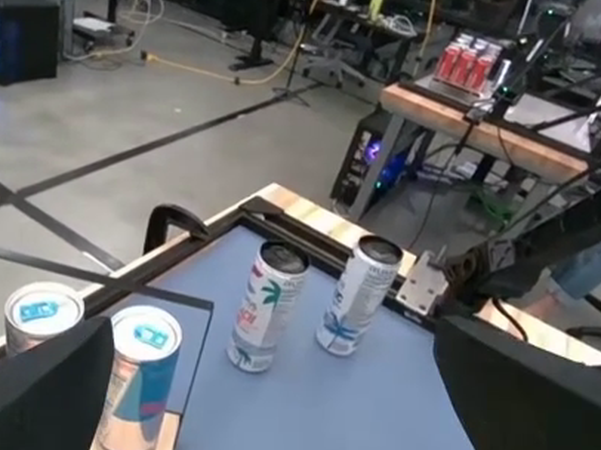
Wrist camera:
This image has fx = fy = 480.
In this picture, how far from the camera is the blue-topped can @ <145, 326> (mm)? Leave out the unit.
348
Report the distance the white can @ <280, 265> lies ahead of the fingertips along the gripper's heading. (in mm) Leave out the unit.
353
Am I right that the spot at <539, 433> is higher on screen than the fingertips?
no
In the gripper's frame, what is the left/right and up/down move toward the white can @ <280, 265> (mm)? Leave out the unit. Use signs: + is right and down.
(38, 119)
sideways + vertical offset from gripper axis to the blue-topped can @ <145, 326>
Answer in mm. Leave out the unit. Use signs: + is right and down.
(-73, 112)
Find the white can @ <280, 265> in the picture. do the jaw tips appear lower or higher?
lower
